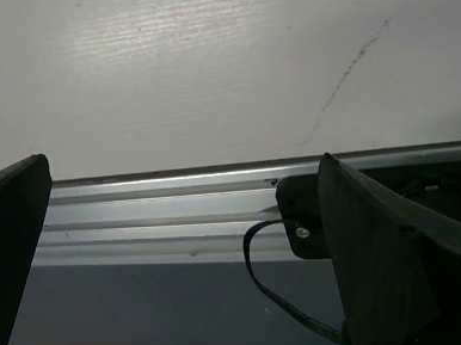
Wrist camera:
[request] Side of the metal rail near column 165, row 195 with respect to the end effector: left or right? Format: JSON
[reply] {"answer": "left"}
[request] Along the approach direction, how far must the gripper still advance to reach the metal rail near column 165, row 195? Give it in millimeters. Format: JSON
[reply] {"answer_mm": 105}
